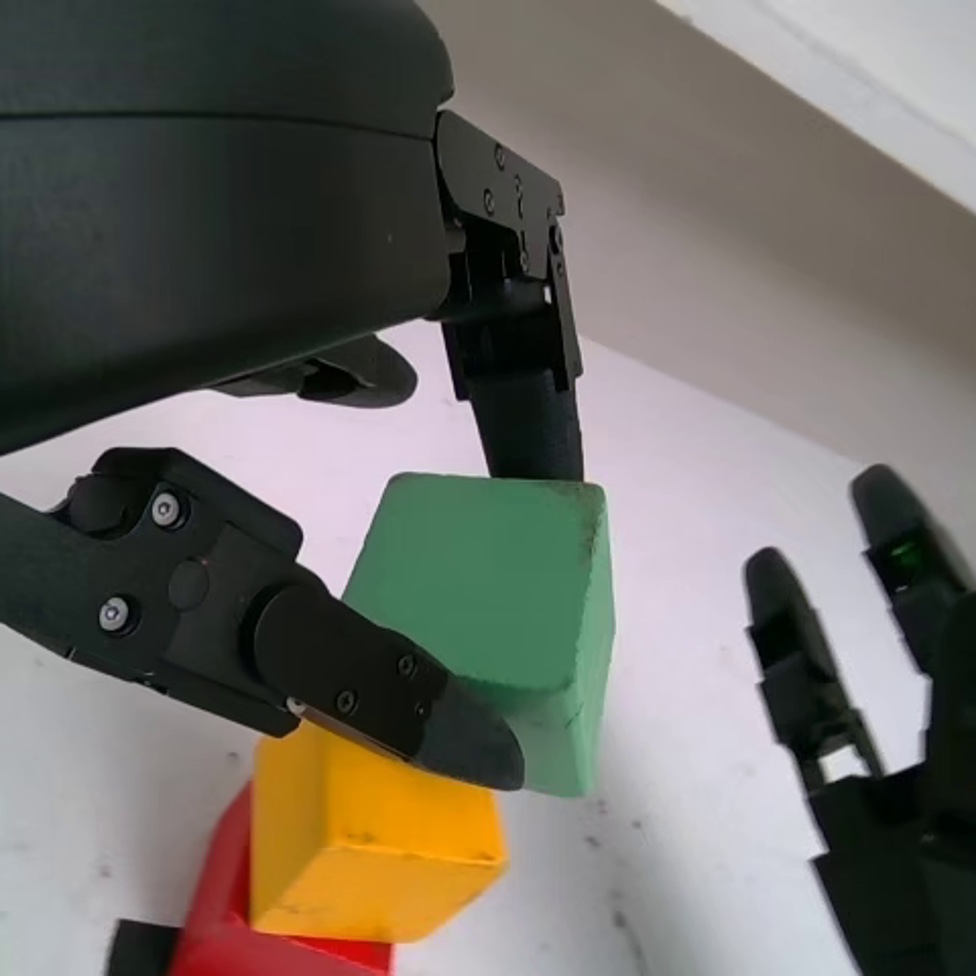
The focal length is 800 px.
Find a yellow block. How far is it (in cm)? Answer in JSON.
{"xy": [373, 848], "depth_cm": 16.2}
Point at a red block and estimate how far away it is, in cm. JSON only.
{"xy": [220, 944], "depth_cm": 18.9}
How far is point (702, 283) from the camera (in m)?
0.615
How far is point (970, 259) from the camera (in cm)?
60.8
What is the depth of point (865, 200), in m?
0.573
